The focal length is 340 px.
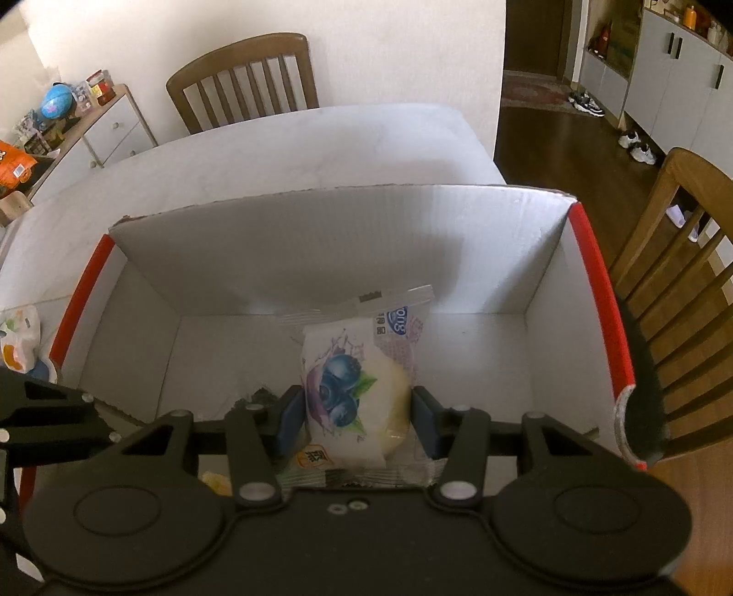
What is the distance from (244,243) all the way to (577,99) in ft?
8.783

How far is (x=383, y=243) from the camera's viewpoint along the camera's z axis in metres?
0.181

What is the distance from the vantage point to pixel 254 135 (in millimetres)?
411

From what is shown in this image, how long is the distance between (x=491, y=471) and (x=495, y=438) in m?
0.110

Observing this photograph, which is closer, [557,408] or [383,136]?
[557,408]

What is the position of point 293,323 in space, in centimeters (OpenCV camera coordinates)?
(-4.8, 0.7, 24.6)

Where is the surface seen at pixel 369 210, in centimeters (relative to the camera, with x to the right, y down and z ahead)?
(0.5, -5.0, 16.1)

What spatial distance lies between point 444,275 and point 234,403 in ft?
0.533

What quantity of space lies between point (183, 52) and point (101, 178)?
682mm

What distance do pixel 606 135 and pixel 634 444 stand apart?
83.93 inches

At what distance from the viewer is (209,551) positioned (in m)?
0.038

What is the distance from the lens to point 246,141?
404 mm

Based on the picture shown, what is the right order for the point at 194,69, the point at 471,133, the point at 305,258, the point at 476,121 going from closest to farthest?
the point at 305,258 → the point at 471,133 → the point at 194,69 → the point at 476,121

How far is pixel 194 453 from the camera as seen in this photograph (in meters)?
0.074

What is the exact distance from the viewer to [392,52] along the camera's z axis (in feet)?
2.719

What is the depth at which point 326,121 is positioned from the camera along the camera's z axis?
39.9 cm

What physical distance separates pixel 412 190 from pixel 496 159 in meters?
1.657

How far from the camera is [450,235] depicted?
0.558 ft

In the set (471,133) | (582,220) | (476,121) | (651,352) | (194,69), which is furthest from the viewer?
(476,121)

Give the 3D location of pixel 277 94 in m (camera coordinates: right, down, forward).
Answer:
(-0.267, -0.718, 0.928)

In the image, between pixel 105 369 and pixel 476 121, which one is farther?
pixel 476 121

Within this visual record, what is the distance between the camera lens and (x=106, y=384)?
172mm

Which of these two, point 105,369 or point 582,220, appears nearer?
point 582,220
